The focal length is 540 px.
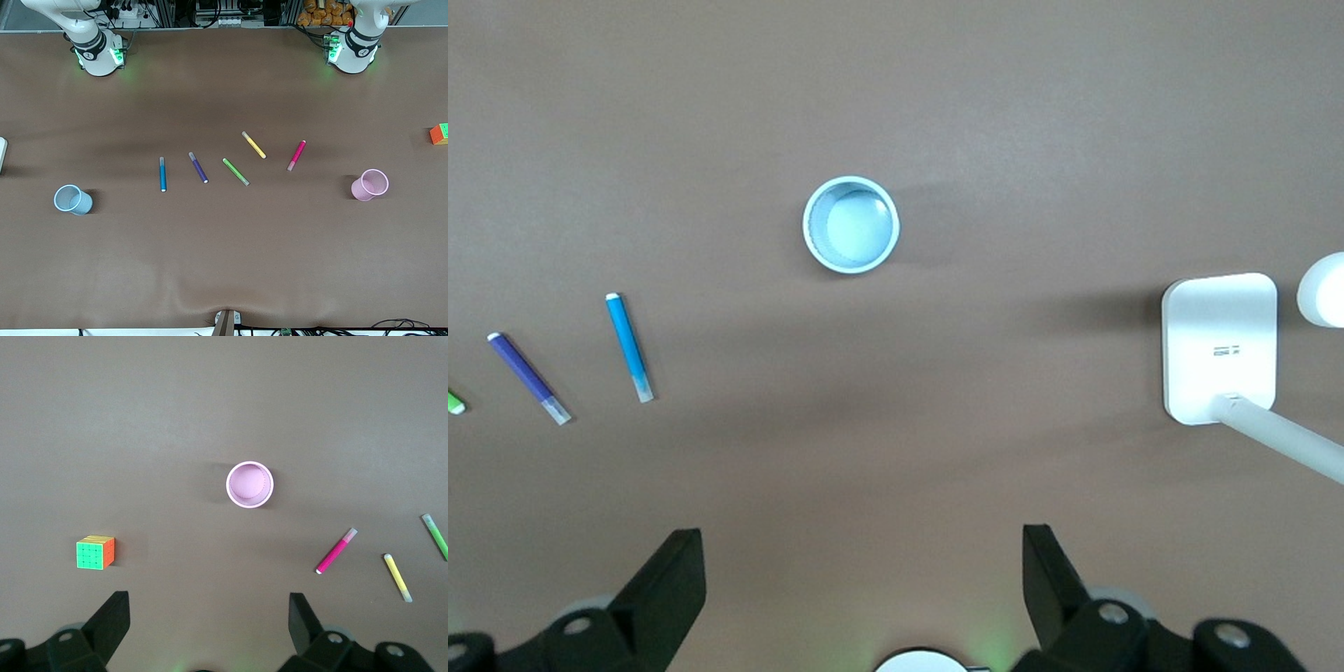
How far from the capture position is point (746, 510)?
68.0 centimetres

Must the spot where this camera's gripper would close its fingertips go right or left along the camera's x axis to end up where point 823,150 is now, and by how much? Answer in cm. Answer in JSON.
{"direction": "left", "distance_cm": 7.1}

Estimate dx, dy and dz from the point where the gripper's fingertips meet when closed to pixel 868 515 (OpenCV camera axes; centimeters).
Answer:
(-2.7, 16.2, 51.2)

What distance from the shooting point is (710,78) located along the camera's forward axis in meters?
0.576

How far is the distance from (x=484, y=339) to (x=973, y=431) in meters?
0.596

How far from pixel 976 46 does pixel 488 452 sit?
2.479 ft

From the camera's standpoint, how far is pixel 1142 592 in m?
0.687

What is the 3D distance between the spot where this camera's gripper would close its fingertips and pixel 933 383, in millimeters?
478

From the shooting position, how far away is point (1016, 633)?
705 millimetres

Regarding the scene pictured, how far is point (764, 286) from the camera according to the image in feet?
2.038

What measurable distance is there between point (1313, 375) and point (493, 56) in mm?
981

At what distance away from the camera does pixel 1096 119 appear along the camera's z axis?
0.572 metres

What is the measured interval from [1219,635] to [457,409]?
81.5 centimetres

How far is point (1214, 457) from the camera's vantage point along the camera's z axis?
64.6 centimetres

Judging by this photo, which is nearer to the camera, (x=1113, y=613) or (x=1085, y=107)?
(x=1113, y=613)

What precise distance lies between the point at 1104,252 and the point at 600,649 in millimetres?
598

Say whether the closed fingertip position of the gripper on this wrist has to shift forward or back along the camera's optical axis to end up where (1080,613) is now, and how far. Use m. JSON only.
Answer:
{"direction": "back", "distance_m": 0.057}

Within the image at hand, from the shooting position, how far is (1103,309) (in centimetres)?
61.4

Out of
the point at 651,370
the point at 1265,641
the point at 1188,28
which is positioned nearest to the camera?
the point at 1265,641

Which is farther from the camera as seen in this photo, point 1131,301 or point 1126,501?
point 1126,501

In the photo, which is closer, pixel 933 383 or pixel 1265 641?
pixel 1265 641

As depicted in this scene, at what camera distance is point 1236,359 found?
1.964ft

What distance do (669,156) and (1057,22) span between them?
0.437m

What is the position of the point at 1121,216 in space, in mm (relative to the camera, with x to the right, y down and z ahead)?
(243, -134, 592)

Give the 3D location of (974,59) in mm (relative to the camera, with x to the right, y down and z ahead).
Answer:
(80, -292, 564)

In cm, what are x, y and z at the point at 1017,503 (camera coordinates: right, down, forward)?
(14.5, 20.4, 66.7)

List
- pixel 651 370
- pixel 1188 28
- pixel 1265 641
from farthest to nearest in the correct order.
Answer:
pixel 651 370, pixel 1188 28, pixel 1265 641
